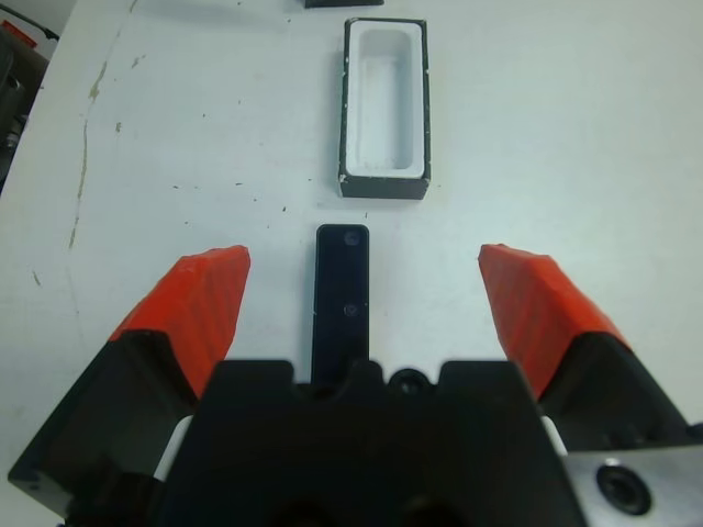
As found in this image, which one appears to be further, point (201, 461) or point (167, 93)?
point (167, 93)

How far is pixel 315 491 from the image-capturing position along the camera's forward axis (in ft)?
0.140

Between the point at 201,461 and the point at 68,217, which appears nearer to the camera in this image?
the point at 201,461

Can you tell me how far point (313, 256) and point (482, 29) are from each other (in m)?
0.195

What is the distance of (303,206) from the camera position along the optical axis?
0.190 metres

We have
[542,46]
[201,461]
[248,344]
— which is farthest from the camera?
[542,46]

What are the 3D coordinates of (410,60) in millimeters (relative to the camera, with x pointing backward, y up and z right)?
(-196, 134, 29)

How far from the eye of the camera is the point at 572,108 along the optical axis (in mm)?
210

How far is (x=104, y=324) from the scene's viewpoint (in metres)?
0.172

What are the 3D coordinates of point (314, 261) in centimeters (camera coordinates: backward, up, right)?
(-18.4, 1.3, -2.7)

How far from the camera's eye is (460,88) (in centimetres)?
21.0

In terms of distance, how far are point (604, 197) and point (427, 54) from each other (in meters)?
0.144

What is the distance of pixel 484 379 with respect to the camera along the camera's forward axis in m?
0.058

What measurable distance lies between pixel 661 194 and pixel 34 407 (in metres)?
0.374

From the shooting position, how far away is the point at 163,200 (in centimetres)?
18.8

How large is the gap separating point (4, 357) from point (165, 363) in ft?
0.560

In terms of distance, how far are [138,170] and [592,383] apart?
236 mm

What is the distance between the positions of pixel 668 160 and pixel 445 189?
14.9 centimetres

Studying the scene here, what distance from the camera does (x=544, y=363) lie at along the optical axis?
8.4 cm

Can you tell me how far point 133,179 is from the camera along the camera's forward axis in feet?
0.625

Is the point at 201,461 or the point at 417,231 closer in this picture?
the point at 201,461

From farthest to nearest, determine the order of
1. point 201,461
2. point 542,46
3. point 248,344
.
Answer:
point 542,46
point 248,344
point 201,461

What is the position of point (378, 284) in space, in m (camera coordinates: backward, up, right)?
(-0.182, 0.000, 0.009)
